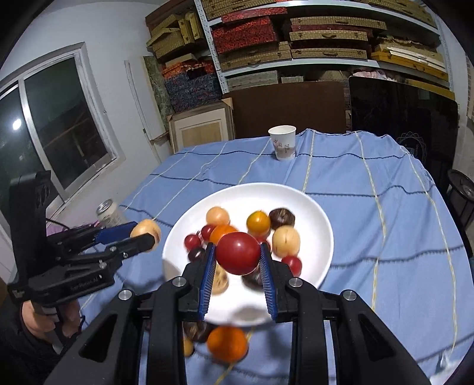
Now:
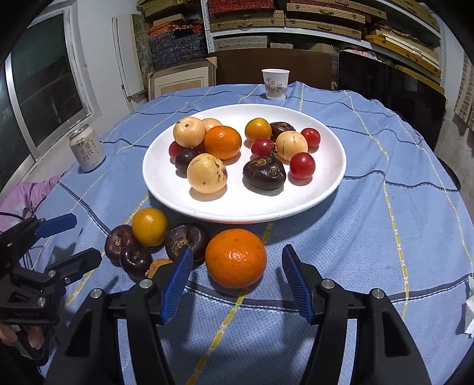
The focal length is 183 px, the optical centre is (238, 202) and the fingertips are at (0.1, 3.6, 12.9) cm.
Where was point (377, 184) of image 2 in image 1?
[364, 272]
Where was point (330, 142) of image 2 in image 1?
[323, 230]
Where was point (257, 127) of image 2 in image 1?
[257, 223]
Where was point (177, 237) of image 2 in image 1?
[190, 326]
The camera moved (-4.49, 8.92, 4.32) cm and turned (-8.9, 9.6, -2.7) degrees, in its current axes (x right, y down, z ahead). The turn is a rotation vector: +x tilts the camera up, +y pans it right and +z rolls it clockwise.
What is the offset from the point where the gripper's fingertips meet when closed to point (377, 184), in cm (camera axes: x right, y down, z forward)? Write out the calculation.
Same point in image 1: (364, 272)
Lens distortion: too large to triangulate
Estimated depth: about 17.8 cm
Right of the camera: about 17.3 cm
Down from the camera: about -2.1 cm
Offset = (right, down, depth) - fingertips = (17.3, -2.1, 17.8) - (0.1, 3.6, 12.9) = (17.2, -5.7, 4.9) cm
Between the fingers? no
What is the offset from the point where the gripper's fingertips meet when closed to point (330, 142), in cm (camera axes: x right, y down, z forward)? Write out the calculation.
Same point in image 1: (323, 230)
Lens distortion: too large to triangulate
Estimated depth: about 21.5 cm
Right of the camera: about 12.4 cm
Down from the camera: about -8.1 cm
Offset = (right, down, depth) - fingertips = (12.4, -8.1, 21.5) - (0.1, 3.6, 12.9) = (12.3, -11.7, 8.6) cm
Between the fingers? no
